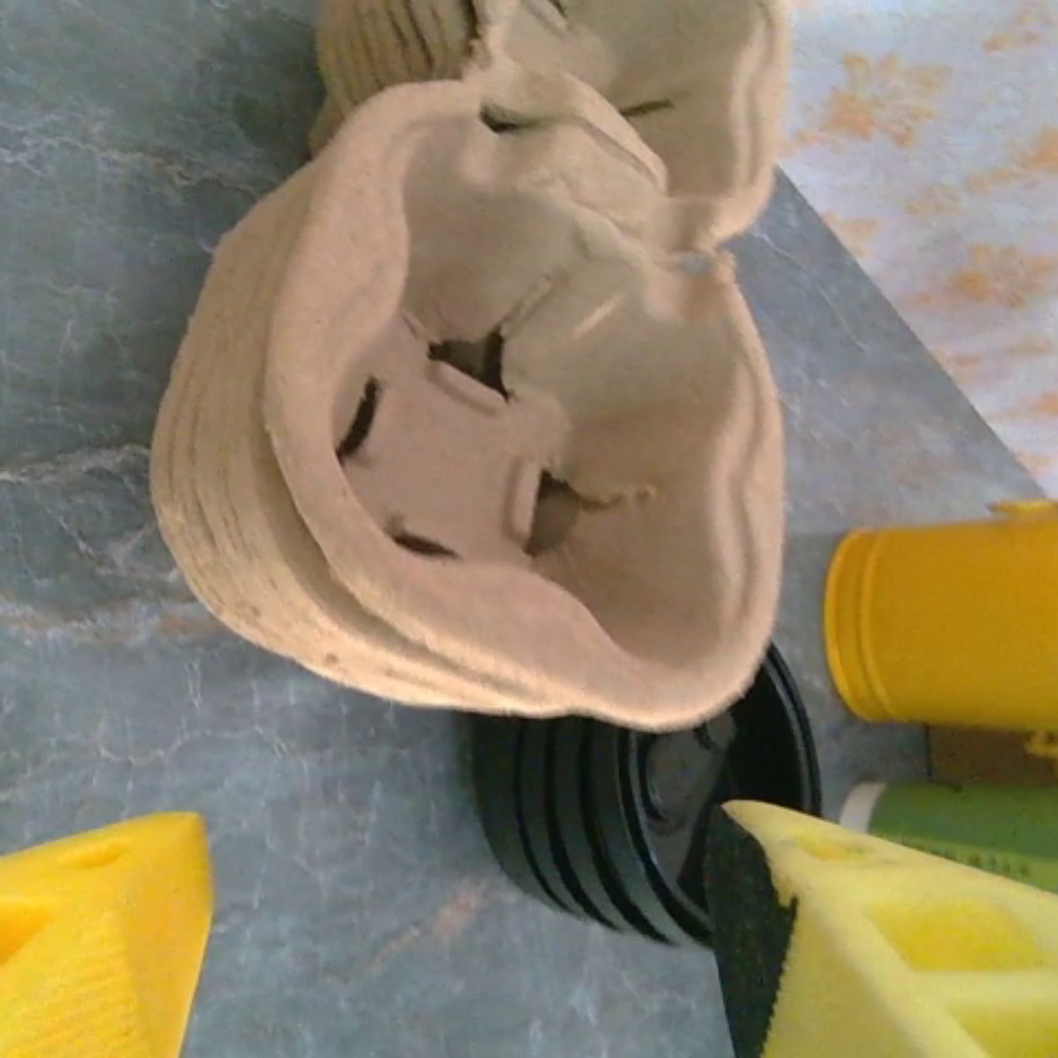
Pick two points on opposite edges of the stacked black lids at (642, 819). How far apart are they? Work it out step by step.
Physical size ~ 9.6 cm
Endpoints: (493, 853), (819, 779)
Size in the image = sqrt((819 - 493)**2 + (853 - 779)**2) = 334 px
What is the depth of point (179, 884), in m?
0.09
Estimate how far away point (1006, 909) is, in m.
0.07
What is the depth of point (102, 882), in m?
0.07
